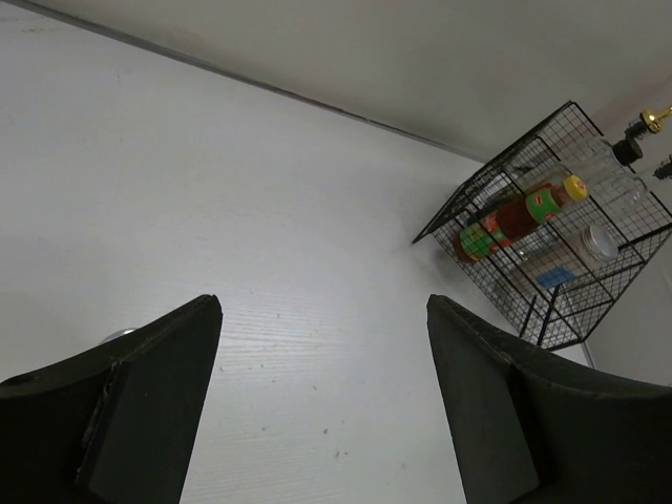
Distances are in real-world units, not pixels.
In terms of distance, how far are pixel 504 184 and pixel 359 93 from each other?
287 mm

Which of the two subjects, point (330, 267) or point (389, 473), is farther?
point (330, 267)

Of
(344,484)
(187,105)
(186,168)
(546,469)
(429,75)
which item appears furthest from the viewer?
(429,75)

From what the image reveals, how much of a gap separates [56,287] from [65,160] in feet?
0.466

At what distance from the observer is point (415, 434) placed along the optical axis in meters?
0.497

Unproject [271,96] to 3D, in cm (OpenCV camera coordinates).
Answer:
(-10.3, -24.8, 62.7)

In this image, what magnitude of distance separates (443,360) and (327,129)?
1.926ft

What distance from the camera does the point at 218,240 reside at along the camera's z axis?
474 mm

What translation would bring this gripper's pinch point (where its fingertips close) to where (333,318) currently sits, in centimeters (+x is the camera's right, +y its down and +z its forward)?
(-0.1, 5.8, 35.9)

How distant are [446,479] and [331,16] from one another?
24.59 inches

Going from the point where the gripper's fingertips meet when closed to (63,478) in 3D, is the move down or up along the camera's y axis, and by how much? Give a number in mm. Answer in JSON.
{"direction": "down", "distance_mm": 21}

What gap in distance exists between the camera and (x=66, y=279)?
0.376 m

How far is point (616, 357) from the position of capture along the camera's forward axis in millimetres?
794

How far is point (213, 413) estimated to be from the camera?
0.392 metres

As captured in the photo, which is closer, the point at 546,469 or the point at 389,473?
the point at 546,469

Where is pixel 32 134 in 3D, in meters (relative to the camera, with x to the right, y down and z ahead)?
(-0.315, -0.126, 0.417)

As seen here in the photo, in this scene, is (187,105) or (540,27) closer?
(187,105)

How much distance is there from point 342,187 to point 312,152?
70 mm

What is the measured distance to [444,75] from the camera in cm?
69.3

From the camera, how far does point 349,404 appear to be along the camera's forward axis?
1.537ft

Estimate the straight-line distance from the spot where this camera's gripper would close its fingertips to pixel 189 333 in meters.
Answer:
0.049

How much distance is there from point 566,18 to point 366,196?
1.357ft

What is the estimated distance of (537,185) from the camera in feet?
1.843

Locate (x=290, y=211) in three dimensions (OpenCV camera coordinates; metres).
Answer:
(-0.065, -0.062, 0.548)

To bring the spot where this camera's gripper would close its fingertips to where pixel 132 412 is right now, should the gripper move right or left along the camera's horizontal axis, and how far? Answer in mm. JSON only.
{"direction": "left", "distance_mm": 38}

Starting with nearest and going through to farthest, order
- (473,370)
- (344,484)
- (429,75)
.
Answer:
(473,370), (344,484), (429,75)

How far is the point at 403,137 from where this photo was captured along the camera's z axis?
766 mm
